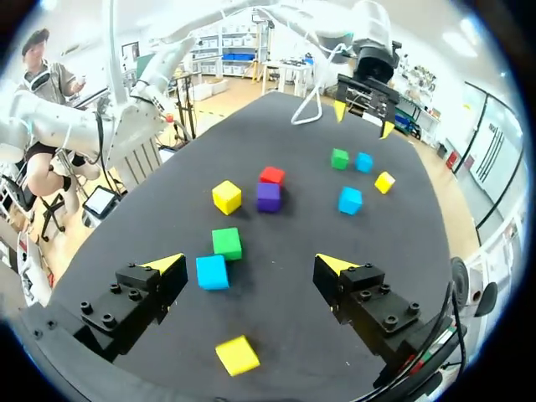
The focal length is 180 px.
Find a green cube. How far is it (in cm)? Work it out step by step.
Position in the image: (227, 243)
Edges: (212, 246), (241, 243)
Apparent span = √((241 − 212)² + (246 − 243)²) = 29 px
Real span ≈ 3.2 cm
Depth = focal length × real span ÷ apparent span = 180 × 3.2 ÷ 29 = 19.9 cm
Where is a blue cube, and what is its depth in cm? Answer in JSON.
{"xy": [213, 271], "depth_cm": 16.7}
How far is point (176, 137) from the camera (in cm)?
175.6
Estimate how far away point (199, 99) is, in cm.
262.6
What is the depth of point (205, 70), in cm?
396.3
